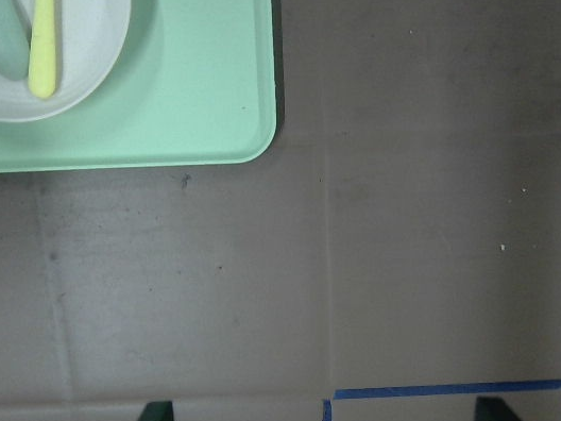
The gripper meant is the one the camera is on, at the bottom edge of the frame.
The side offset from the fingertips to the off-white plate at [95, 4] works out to one hundred sixty-five millimetres left.
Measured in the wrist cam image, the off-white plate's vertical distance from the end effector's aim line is two hundred fifteen millimetres up.
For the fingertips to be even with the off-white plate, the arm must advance two hundred fifty-three millimetres.
